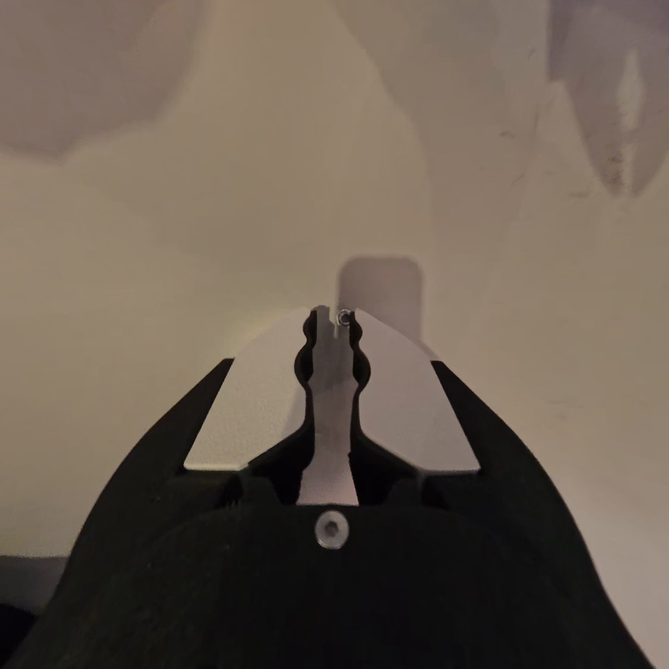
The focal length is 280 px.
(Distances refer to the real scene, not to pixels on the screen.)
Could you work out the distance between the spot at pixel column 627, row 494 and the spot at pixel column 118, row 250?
0.333 m

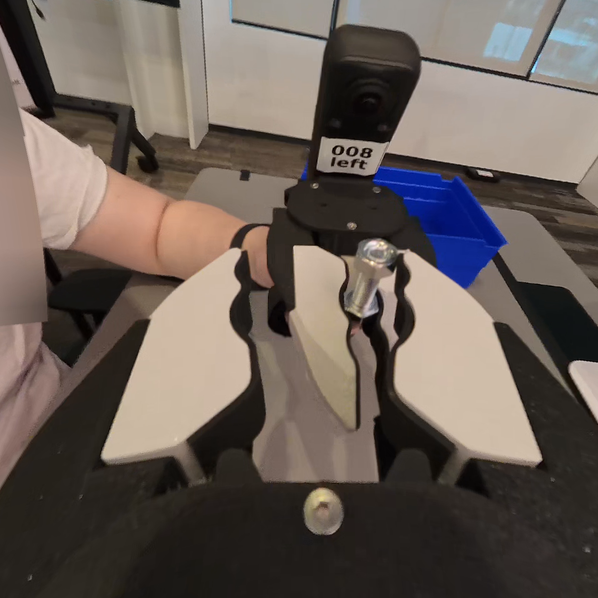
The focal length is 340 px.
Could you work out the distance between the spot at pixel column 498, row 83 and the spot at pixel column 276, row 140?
1.793 m

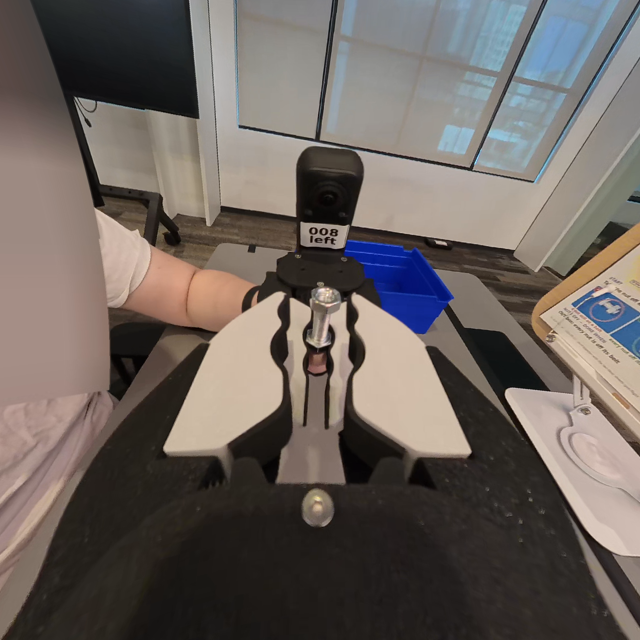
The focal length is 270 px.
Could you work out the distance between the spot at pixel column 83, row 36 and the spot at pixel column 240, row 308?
1.574 m

